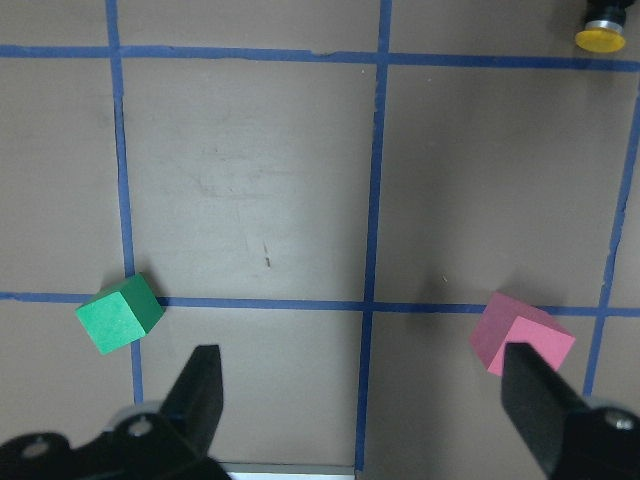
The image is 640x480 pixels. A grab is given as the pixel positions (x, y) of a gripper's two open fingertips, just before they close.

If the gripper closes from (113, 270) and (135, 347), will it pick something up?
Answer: Yes

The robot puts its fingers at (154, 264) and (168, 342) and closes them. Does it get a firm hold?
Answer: No

